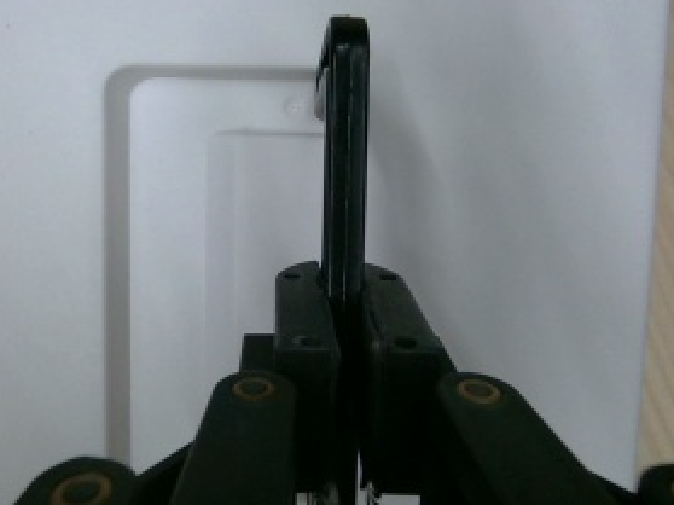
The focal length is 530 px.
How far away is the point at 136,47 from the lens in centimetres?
18.2

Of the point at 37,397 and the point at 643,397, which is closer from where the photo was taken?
the point at 37,397

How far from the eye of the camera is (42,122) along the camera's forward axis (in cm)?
17.8

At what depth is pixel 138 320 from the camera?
186 mm

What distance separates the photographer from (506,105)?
0.21m

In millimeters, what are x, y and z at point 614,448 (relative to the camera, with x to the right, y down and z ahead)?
(112, 80, 224)

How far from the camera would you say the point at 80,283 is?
0.600 feet

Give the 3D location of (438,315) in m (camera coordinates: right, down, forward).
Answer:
(0.039, 0.024, 0.208)

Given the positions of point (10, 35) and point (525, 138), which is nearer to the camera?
point (10, 35)

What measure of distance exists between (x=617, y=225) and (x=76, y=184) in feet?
0.68

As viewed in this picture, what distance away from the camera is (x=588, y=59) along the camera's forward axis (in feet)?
0.70

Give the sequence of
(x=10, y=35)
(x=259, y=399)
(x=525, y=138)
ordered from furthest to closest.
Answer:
(x=525, y=138), (x=10, y=35), (x=259, y=399)

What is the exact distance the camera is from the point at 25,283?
180mm

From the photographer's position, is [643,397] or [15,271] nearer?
[15,271]

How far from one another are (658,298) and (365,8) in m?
0.16

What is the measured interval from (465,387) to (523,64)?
17.1 centimetres

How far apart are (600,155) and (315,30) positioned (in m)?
0.12

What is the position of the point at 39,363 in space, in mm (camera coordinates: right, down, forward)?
(-109, 41, 181)

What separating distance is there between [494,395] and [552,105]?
0.17 m

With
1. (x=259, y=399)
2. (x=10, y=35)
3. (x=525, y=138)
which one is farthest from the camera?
(x=525, y=138)

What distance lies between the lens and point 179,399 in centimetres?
18.8

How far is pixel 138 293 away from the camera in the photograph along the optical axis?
0.18m

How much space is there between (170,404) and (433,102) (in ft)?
0.49
